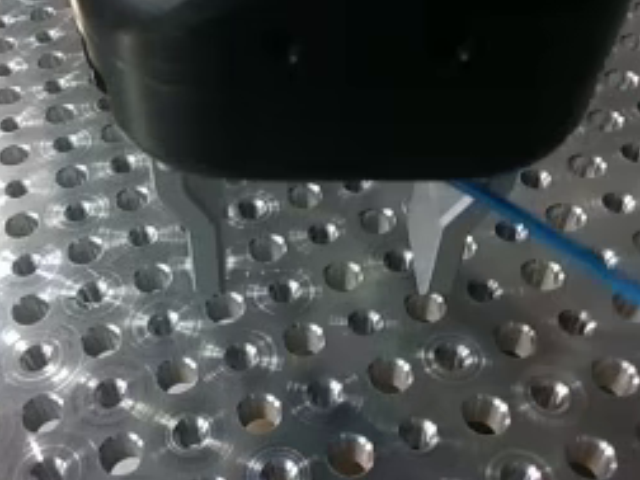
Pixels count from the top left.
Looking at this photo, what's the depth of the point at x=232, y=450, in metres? It's about 0.151 metres away.
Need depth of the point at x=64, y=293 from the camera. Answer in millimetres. That's 177 millimetres.
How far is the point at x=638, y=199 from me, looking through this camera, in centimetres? Close to 19.5 centimetres.
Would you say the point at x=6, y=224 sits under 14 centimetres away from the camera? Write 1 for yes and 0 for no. 0
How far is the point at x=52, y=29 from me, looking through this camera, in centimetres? Depth: 25.3 centimetres.
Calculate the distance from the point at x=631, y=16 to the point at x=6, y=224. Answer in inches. The distance is about 7.7 inches.
